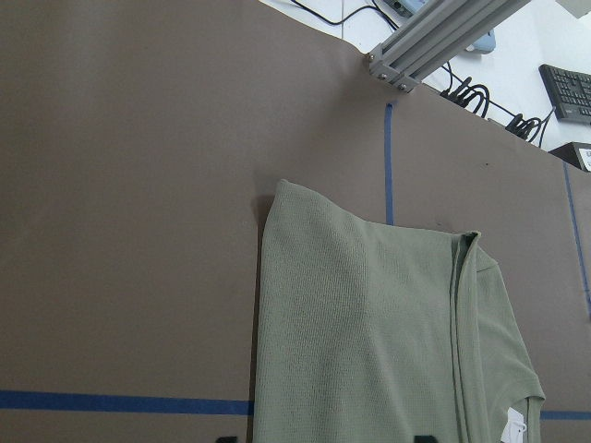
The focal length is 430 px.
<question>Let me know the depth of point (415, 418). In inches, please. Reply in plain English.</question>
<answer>About 16.0 inches from the camera.</answer>
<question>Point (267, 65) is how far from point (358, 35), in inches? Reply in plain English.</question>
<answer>Roughly 13.3 inches.</answer>
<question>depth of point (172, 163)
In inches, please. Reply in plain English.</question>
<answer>Roughly 13.9 inches.</answer>
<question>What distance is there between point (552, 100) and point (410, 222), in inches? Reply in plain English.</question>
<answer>It's about 30.5 inches.</answer>
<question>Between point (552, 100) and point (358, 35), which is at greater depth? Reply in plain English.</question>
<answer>My answer is point (552, 100).</answer>
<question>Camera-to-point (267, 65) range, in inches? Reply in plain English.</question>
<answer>About 17.3 inches from the camera.</answer>
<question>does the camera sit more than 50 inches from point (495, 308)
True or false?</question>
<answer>False</answer>
